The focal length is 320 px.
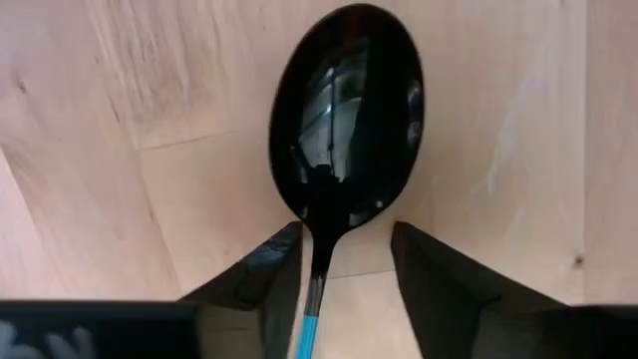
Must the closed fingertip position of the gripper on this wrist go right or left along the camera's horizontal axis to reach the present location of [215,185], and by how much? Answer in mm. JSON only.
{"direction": "left", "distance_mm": 43}

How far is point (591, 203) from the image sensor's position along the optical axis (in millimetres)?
94

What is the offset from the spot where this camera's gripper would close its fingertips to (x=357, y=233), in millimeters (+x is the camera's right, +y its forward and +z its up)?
(1, -10, 3)

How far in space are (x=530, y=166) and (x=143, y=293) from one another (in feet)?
0.43

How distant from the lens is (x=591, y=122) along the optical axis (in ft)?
0.29

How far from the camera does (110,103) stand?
0.308ft

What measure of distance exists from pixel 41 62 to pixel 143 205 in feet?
0.16

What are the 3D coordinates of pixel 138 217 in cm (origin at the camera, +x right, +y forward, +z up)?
(-5.9, 10.4, -1.1)

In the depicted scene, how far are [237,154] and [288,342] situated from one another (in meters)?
0.05

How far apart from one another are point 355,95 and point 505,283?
5.4 centimetres

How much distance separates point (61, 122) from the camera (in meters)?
0.10

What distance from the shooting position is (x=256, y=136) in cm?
9.4

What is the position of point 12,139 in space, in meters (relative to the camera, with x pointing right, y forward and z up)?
(-0.095, 0.099, 0.013)

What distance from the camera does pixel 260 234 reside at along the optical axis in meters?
0.10

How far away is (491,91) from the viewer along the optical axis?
0.09m

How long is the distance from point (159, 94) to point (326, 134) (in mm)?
50

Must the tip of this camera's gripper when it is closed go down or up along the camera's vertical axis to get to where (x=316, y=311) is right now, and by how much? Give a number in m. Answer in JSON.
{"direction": "down", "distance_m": 0.024}

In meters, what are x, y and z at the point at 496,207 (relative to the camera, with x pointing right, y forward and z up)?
(0.052, 0.096, -0.008)

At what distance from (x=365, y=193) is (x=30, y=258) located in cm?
11.7

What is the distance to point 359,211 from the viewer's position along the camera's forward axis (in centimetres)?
9.1

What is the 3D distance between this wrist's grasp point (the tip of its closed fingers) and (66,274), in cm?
10.0

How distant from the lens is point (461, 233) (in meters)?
0.10

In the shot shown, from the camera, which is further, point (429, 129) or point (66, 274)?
point (66, 274)
